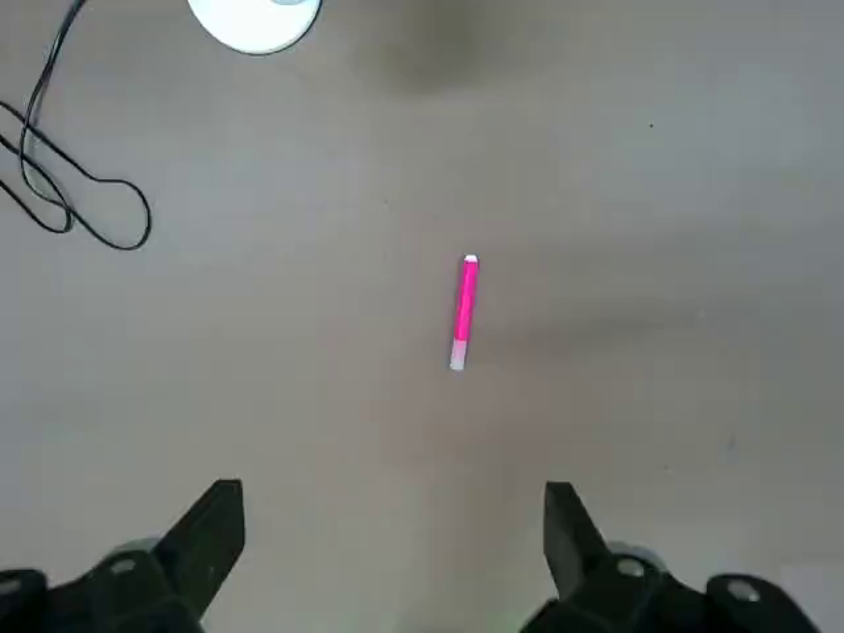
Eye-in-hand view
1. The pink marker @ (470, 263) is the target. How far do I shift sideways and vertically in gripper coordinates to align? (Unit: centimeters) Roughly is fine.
Right 5 cm, up 7 cm.
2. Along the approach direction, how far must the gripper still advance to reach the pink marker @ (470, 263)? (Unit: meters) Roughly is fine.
0.42 m.
